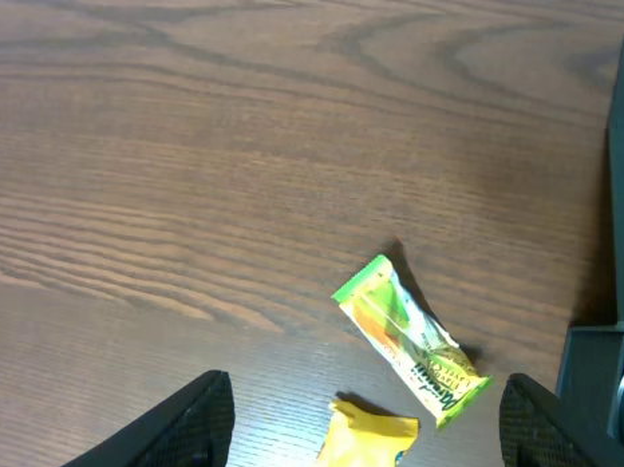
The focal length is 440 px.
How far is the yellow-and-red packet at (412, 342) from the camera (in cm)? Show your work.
Physical span ≈ 11.5 cm
Opposite edges: (356, 276), (465, 404)
Span in pixels = sqrt((465 - 356)^2 + (404 - 276)^2) = 168 px
Depth = focal length * physical span / span in pixels = 440 * 11.5 / 168 = 30.1 cm
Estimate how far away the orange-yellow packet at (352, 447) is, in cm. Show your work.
Physical span ≈ 5.1 cm
Opposite edges: (326, 441), (399, 459)
Span in pixels = sqrt((399 - 326)^2 + (459 - 441)^2) = 75 px
Depth = focal length * physical span / span in pixels = 440 * 5.1 / 75 = 29.9 cm
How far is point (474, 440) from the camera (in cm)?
30.9
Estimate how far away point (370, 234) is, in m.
0.34
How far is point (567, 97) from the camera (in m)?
0.35
